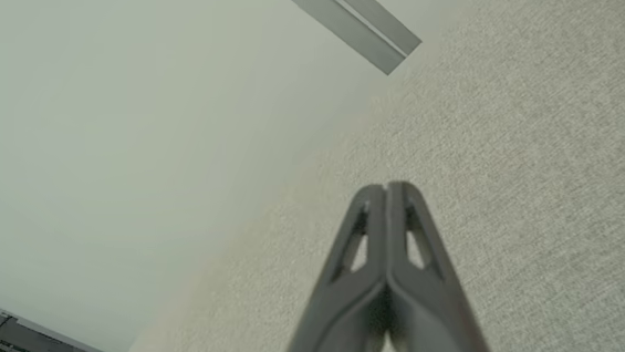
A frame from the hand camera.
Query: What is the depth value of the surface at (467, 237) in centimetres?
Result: 26.6
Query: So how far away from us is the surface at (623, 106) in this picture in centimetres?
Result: 22.4
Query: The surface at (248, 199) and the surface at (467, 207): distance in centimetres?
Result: 76.5
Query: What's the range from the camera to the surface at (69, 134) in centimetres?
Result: 96.0
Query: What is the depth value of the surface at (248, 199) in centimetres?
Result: 101.7
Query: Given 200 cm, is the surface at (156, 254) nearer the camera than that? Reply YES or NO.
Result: YES
